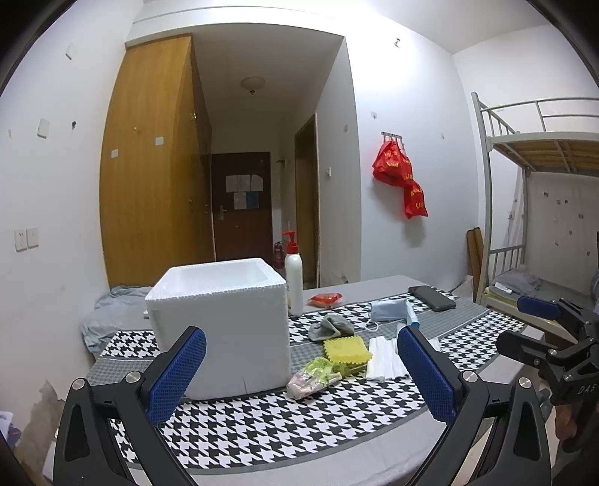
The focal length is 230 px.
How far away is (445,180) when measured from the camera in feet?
5.615

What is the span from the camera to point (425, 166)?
1.621m

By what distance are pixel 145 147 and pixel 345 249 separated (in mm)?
1679

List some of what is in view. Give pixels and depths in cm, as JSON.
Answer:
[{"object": "grey cloth", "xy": [331, 327], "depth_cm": 40.6}, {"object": "crumpled green-and-pink packet", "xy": [318, 376], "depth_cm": 28.7}, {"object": "yellow sponge", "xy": [346, 348], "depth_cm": 37.1}, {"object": "blue face mask", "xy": [389, 310], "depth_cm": 47.8}, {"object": "houndstooth cloth", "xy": [281, 422], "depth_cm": 23.3}, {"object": "folded white cloths", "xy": [383, 357], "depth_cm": 34.6}]

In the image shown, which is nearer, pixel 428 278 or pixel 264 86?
pixel 428 278

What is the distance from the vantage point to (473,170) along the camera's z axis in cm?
181.7

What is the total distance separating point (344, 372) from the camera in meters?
0.316

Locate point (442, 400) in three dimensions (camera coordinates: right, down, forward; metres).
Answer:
(0.051, 0.051, 0.061)

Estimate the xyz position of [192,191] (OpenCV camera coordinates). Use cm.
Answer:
(-106.1, -66.7, 200.4)

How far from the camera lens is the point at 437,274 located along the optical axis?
6.141 feet

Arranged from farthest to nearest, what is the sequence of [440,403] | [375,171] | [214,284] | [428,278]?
[428,278], [375,171], [214,284], [440,403]

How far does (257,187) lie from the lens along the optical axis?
381.1 cm

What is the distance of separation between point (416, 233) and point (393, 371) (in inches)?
64.88

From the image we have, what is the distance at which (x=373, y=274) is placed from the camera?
1659 mm

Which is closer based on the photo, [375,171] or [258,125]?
[375,171]

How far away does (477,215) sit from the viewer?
6.360 ft

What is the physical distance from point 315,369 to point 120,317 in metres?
1.197

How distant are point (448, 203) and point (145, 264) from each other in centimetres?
250.5
